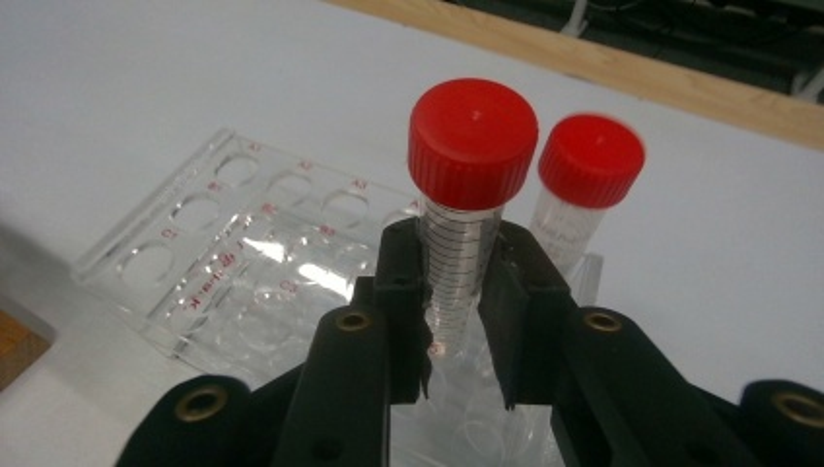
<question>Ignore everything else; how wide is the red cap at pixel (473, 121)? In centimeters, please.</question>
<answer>1.8 cm.</answer>
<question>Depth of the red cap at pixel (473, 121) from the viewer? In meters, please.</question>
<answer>0.063 m.</answer>
